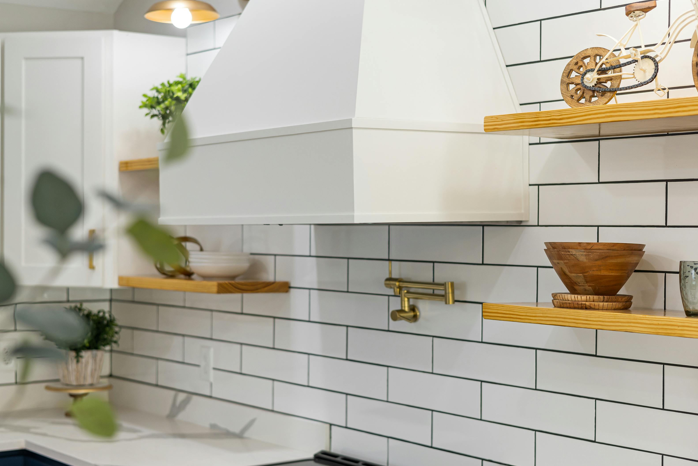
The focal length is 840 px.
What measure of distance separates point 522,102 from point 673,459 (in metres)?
0.90

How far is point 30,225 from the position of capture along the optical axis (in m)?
3.06

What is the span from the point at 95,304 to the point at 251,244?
1.05m

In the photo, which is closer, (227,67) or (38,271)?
(227,67)

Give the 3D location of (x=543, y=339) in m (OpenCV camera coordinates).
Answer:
(0.47, 0.26, 2.02)

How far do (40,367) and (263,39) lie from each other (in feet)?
6.51

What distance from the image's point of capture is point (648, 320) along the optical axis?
61.3 inches

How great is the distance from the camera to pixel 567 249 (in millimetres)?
1721

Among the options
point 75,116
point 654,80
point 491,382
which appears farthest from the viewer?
point 75,116

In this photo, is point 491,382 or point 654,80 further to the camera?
point 491,382

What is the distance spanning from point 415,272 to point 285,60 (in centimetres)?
69

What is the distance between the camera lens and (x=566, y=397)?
6.48 ft

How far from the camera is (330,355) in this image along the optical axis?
2.58 m

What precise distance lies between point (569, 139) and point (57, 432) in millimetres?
2046

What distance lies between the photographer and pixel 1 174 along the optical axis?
10.3ft

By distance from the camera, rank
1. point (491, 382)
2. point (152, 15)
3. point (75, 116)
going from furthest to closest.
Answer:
1. point (75, 116)
2. point (152, 15)
3. point (491, 382)

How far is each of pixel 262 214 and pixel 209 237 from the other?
1079mm

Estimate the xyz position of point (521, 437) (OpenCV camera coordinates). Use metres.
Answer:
(0.42, 0.50, 2.07)

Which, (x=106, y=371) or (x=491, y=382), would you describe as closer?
(x=491, y=382)

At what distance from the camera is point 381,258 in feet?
7.95

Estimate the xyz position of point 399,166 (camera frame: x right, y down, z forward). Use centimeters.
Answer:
(11, -15, 186)

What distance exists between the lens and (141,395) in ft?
11.1

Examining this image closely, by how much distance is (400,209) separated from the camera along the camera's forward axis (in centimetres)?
186
